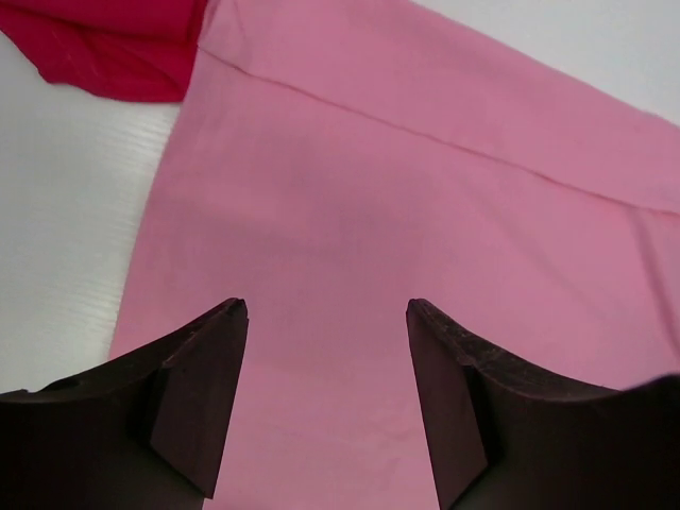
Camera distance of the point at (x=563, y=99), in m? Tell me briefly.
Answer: Looking through the camera, the point at (x=563, y=99) is about 0.27 m away.
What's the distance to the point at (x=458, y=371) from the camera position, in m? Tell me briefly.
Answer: In camera coordinates, the point at (x=458, y=371) has a depth of 0.09 m.
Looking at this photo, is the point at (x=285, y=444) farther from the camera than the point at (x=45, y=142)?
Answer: Yes.
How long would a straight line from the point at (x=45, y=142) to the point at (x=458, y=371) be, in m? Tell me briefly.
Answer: The 3D distance between the point at (x=45, y=142) and the point at (x=458, y=371) comes to 0.24 m.
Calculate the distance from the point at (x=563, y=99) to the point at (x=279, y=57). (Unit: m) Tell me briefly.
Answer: The estimated distance from the point at (x=279, y=57) to the point at (x=563, y=99) is 0.18 m.
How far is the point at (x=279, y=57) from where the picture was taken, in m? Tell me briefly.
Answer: From the viewpoint of this photo, the point at (x=279, y=57) is 0.23 m away.
